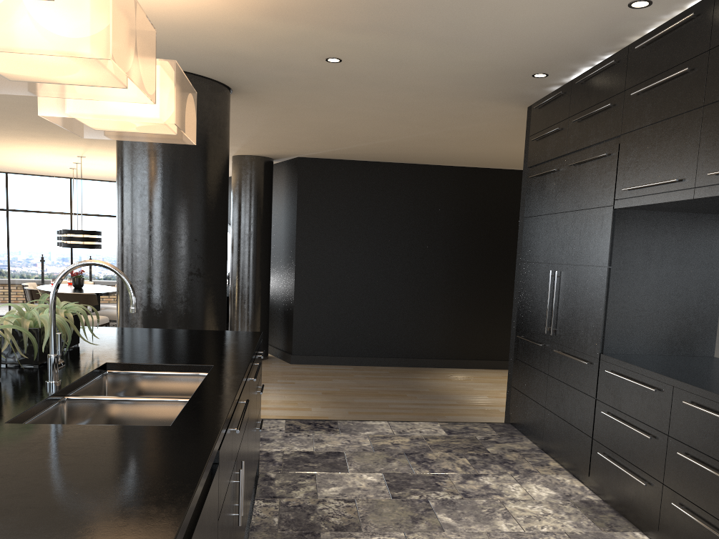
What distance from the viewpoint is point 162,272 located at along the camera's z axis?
4.48 metres

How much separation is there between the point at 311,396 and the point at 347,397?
0.38 m

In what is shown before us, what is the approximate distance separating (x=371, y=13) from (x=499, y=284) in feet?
19.3

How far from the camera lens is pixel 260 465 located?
12.4 ft

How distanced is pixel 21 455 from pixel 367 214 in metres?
7.24

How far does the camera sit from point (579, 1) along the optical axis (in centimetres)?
304

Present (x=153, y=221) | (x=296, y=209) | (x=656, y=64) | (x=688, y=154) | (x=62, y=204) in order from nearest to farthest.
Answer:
(x=688, y=154), (x=656, y=64), (x=153, y=221), (x=296, y=209), (x=62, y=204)

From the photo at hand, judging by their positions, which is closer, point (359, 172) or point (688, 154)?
point (688, 154)

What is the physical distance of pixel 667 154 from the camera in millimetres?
3085

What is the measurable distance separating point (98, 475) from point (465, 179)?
774 centimetres

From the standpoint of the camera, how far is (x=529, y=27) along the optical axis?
11.1ft

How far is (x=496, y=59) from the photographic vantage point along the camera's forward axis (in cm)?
395

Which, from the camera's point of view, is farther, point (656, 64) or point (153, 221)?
point (153, 221)

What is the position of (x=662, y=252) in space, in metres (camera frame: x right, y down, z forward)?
(1.72, -0.09, 3.60)

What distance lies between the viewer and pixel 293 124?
621 cm

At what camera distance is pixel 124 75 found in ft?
7.18

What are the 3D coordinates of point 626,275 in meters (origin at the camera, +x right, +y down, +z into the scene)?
(1.51, 0.04, 3.58)

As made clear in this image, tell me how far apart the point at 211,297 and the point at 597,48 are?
3048 mm

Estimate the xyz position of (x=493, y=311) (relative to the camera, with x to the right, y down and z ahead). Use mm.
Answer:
(1843, 578, 8686)

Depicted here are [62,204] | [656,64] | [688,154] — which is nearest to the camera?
[688,154]

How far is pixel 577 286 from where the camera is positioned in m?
3.94

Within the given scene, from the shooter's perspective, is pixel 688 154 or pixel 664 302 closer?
pixel 688 154

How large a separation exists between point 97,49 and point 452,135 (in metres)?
4.99
